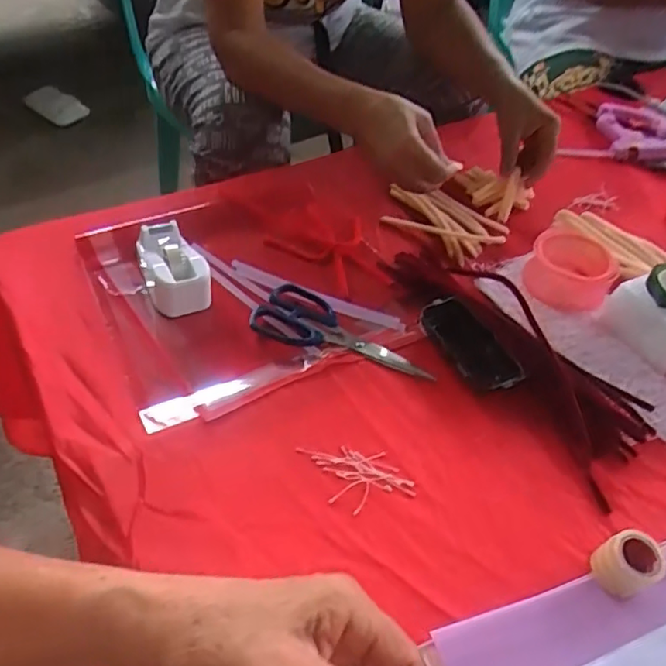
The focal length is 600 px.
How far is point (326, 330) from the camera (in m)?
0.581
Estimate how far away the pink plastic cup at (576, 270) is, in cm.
65.4
